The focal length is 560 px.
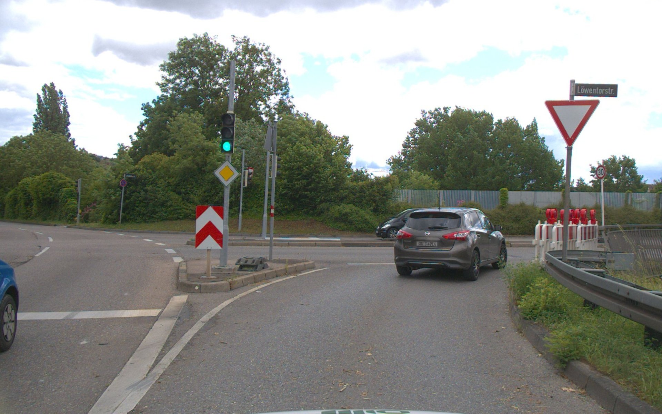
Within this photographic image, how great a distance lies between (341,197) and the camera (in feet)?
107

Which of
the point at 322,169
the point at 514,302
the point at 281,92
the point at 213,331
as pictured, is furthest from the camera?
the point at 281,92

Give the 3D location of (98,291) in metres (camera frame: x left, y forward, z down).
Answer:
(4.15, 9.72, 1.45)

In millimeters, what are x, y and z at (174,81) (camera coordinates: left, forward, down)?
(12709, 43636, -9132)

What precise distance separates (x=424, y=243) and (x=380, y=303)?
3018mm

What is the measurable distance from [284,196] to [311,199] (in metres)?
1.63

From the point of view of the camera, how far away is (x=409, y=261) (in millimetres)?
11633

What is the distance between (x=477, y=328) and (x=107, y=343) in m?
4.48

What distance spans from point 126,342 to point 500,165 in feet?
166

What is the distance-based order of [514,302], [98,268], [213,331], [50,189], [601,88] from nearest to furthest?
[213,331]
[514,302]
[601,88]
[98,268]
[50,189]

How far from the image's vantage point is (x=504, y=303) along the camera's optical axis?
30.0ft

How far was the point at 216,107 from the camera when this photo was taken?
40.8 metres

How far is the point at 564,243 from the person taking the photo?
10.7 meters

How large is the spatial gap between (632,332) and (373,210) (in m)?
26.8

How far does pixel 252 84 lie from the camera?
137 feet

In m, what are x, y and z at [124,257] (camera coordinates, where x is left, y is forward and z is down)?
(5.98, 15.74, 1.45)

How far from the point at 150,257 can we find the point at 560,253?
36.3ft

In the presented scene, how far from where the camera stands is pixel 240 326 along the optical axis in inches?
278

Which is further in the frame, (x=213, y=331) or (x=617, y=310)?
(x=213, y=331)

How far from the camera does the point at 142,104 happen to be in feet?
155

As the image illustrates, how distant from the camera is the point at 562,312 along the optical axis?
6.75 meters

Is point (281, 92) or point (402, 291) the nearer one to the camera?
point (402, 291)

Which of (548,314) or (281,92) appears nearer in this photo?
(548,314)
